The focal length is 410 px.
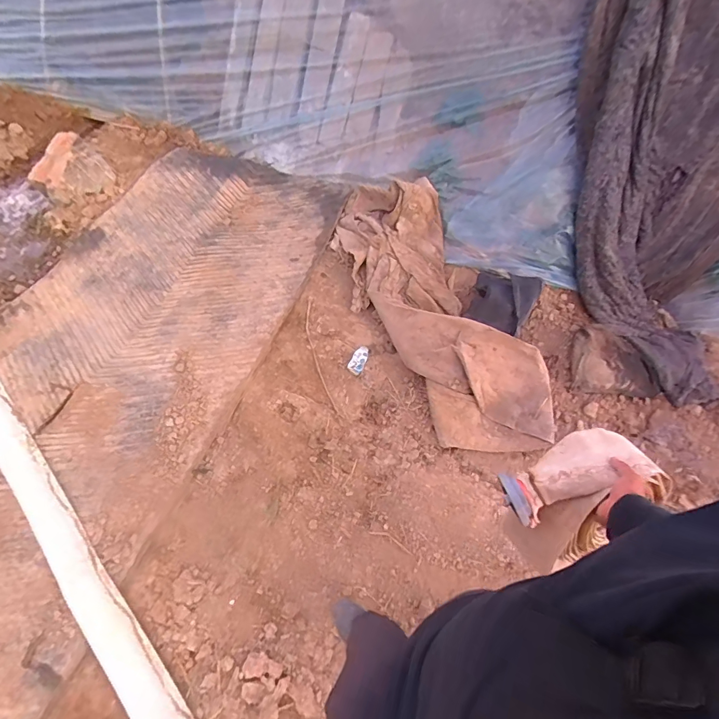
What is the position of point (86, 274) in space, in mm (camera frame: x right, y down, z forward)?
(-1496, -465, 2225)

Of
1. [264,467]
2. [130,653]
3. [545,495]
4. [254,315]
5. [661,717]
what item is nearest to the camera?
[661,717]

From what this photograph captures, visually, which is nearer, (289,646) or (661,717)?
(661,717)

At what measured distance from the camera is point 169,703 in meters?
1.215

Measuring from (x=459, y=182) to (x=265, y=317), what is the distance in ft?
4.810

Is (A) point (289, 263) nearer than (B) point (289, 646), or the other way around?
(B) point (289, 646)

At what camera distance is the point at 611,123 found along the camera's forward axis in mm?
2052

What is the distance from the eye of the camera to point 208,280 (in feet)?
7.229

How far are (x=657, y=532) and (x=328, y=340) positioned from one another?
1.827m

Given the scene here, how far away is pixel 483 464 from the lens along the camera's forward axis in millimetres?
1660

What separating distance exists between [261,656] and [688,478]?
1737mm

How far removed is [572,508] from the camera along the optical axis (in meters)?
0.750

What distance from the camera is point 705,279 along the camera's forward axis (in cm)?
204.4

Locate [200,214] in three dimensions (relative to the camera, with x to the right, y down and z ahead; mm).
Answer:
(-1010, -924, 2585)

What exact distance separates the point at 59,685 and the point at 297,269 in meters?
1.940

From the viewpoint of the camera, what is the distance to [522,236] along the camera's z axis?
2.221m

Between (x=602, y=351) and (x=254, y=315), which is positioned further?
(x=254, y=315)

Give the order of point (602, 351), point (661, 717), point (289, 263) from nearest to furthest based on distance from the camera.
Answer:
point (661, 717) < point (602, 351) < point (289, 263)

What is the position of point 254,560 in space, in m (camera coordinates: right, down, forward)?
(-0.376, 0.723, 1.458)

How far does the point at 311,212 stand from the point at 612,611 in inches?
105.05

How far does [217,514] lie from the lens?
1.537 metres

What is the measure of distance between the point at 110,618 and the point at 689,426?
2.356 meters

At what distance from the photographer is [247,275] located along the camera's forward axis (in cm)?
226.0
